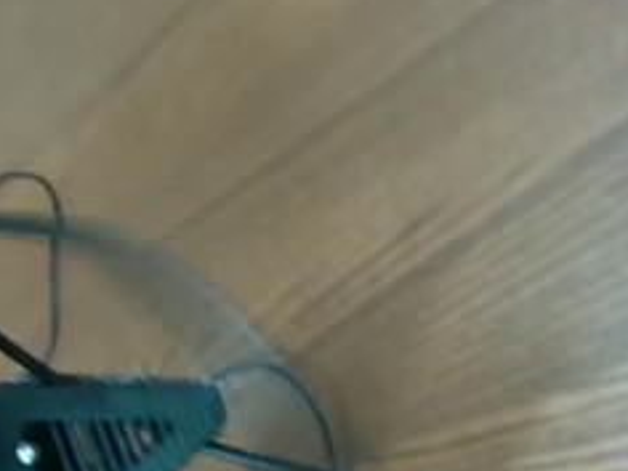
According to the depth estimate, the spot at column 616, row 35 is 45.1 cm from the camera.
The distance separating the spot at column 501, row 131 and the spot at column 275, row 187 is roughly 17.0 cm.
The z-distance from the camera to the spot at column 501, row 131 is 48.5 cm.
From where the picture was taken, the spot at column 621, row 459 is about 41.3 cm away.
